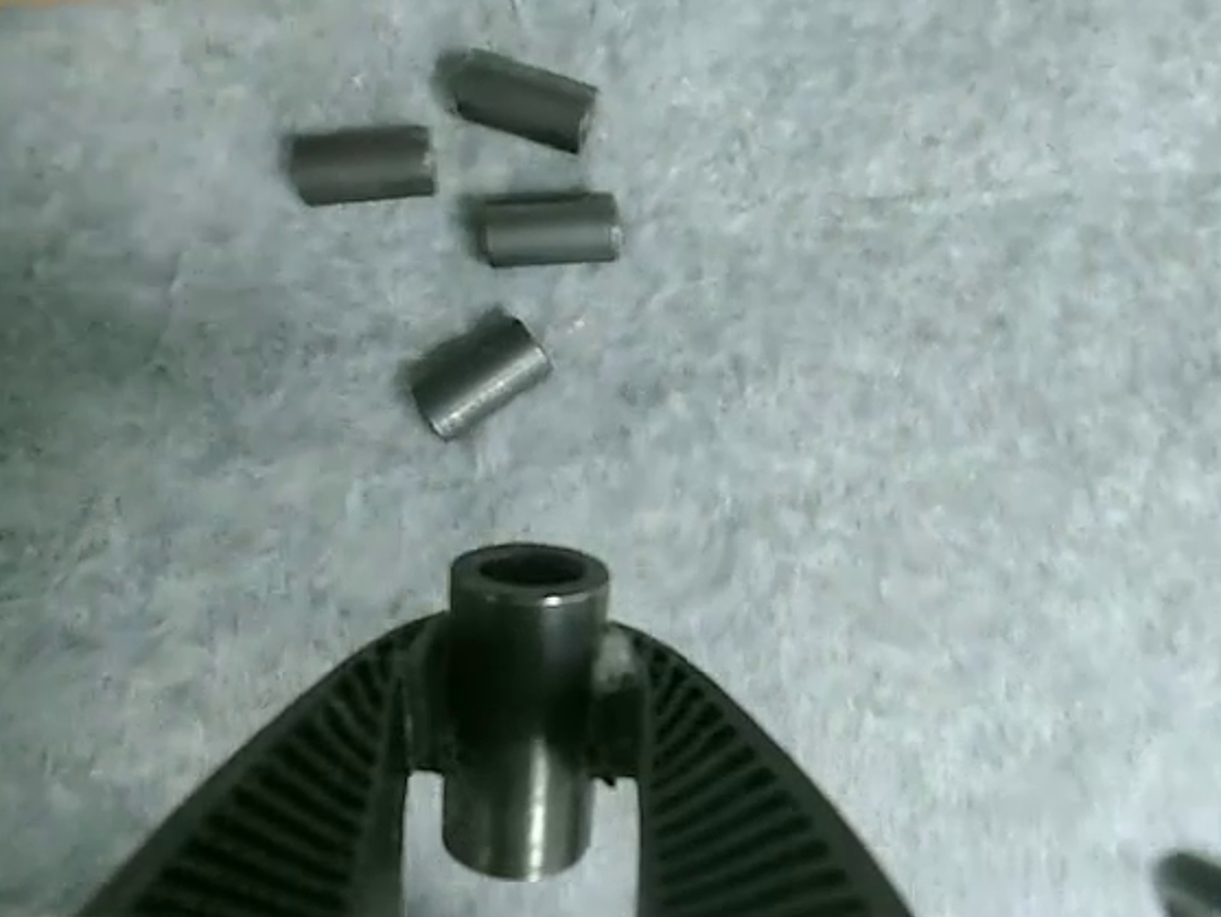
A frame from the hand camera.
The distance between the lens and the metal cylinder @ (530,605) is 4.3 in.
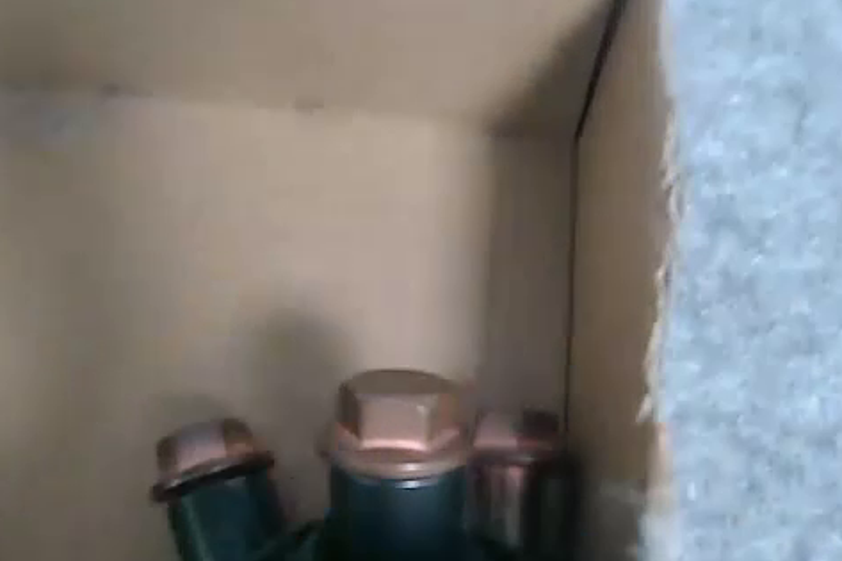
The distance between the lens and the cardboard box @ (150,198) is 6.5 in.
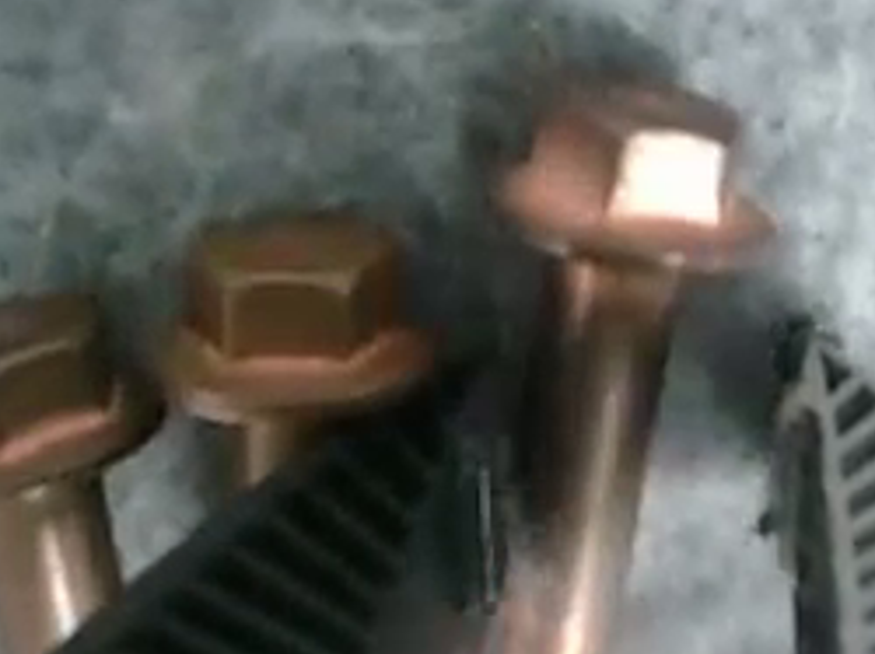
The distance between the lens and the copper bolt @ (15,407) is 4.2 in.
